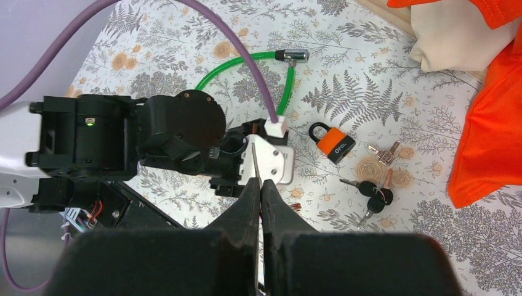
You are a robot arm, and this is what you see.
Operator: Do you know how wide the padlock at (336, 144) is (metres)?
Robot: 0.042
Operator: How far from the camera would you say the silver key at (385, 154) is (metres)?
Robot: 0.400
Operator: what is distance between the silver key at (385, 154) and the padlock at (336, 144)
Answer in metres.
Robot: 0.074
